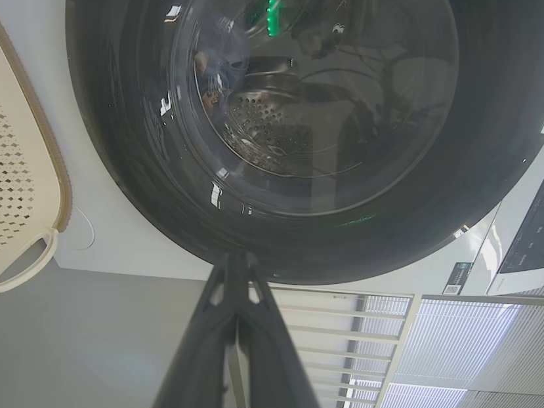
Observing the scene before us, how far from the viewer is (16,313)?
0.457 meters

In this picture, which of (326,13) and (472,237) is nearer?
(326,13)

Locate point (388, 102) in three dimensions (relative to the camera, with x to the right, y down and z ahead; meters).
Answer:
(0.119, -0.105, 0.338)

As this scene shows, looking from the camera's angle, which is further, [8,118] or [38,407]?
[38,407]

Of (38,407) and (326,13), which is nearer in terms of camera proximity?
(326,13)

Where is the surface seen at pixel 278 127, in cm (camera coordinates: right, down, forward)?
(0.7, -8.7, 36.6)

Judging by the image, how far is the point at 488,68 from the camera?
28.8cm

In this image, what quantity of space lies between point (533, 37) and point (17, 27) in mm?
482

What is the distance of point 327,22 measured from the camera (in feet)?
1.010

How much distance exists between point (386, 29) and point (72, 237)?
502mm

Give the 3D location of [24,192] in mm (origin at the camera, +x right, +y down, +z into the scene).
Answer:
(-324, -15, 388)

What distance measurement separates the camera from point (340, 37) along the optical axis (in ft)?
1.032

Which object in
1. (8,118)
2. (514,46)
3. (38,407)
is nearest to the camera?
(514,46)

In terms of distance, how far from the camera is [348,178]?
1.247ft

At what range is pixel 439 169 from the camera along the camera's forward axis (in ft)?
1.133

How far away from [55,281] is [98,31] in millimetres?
462

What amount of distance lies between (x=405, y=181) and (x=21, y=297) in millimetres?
576

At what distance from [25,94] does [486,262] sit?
603 millimetres

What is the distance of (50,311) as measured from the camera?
20.85 inches

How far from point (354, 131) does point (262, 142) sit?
103 millimetres

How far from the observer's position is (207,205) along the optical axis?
38.2 centimetres

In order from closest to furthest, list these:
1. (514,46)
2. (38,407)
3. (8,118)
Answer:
1. (514,46)
2. (8,118)
3. (38,407)

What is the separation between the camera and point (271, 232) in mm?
395
